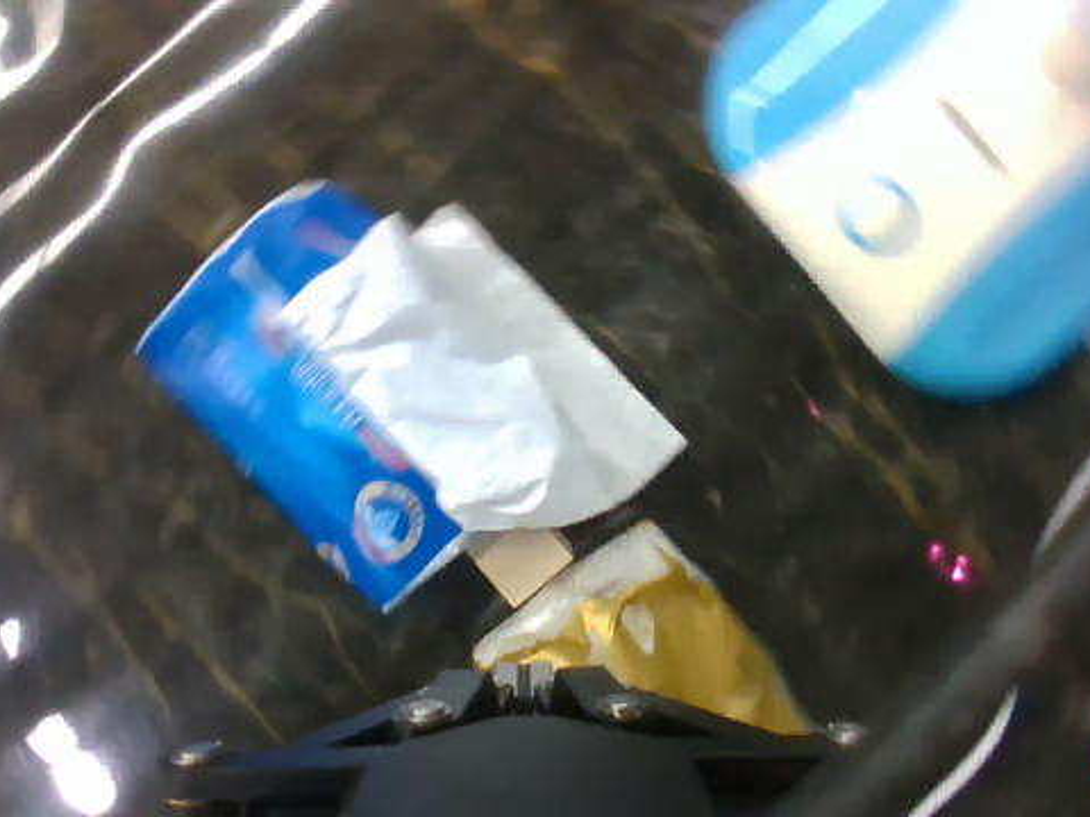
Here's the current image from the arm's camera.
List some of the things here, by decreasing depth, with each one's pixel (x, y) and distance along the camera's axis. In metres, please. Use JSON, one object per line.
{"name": "blue packet", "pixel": [219, 348], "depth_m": 0.389}
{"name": "crumpled white tissue", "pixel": [514, 418], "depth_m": 0.382}
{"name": "yellow foil wrapper", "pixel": [636, 609], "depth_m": 0.376}
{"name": "blue and white container", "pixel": [403, 396], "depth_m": 0.372}

